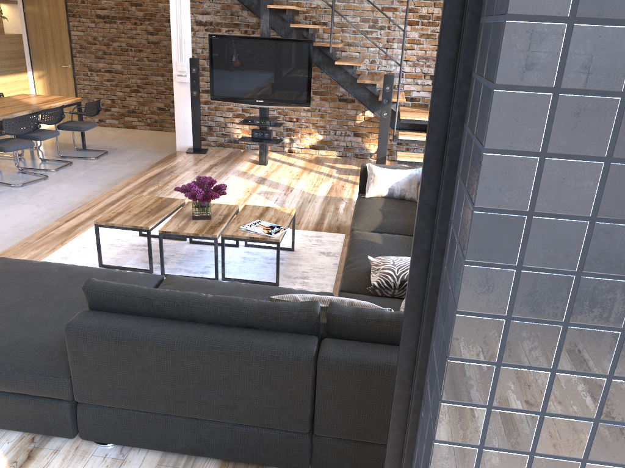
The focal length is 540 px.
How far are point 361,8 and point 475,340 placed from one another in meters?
5.94

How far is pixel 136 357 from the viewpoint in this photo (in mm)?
2055

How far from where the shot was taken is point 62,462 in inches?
85.9

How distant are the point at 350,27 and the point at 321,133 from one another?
67.4 inches

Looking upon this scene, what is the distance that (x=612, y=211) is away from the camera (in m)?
0.44

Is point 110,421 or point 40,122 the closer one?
point 110,421

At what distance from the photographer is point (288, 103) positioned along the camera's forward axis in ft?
20.8

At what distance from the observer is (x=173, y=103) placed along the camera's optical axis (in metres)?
9.27

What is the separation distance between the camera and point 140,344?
2032mm

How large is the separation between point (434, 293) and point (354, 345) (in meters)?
1.42

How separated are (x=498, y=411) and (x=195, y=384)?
170 cm

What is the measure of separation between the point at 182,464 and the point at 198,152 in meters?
5.53

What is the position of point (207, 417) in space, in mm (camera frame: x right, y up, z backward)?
(-412, -687, -2117)

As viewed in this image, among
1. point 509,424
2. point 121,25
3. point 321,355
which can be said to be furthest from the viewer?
point 121,25

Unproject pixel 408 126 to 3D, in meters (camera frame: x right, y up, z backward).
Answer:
(1.18, 1.44, -6.71)

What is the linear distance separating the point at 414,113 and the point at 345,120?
1.07 m

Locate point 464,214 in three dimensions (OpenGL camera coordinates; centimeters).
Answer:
(14, 3, -50)

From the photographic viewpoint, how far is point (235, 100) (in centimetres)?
640

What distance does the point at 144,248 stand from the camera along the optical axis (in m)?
4.20

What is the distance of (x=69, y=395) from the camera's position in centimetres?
217

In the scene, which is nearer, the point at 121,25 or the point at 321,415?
the point at 321,415

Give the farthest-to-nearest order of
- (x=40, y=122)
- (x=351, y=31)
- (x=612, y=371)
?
(x=40, y=122) → (x=351, y=31) → (x=612, y=371)

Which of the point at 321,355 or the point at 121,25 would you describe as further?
the point at 121,25
